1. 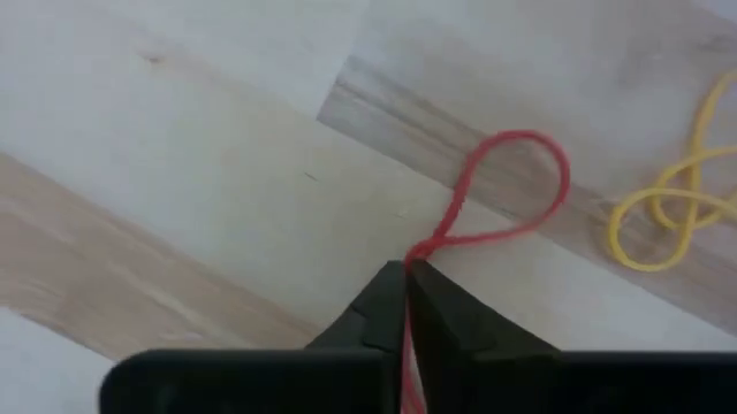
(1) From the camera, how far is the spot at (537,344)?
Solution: 61 mm
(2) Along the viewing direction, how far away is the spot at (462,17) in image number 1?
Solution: 109 mm
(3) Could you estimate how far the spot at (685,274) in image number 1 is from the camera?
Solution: 110 mm
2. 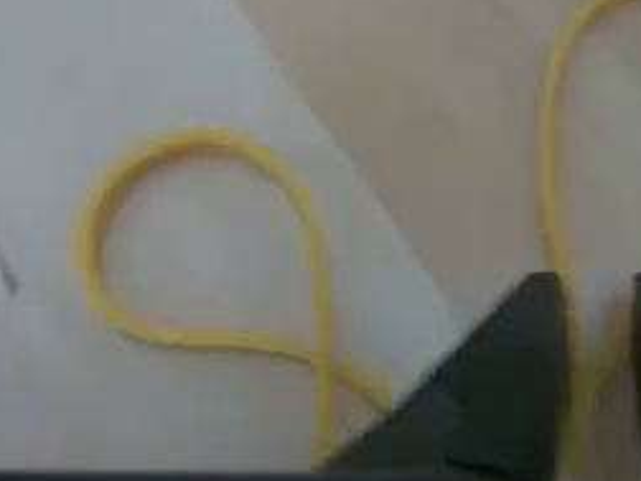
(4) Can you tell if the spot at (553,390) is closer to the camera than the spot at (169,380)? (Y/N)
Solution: Y
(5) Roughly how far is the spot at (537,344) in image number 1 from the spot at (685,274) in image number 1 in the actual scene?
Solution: 83 mm
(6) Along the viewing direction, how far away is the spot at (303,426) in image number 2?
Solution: 98 mm
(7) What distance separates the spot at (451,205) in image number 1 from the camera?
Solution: 107 mm
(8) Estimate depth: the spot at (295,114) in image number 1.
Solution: 106 mm
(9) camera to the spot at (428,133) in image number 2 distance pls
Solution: 106 mm
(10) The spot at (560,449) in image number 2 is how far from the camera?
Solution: 94 mm
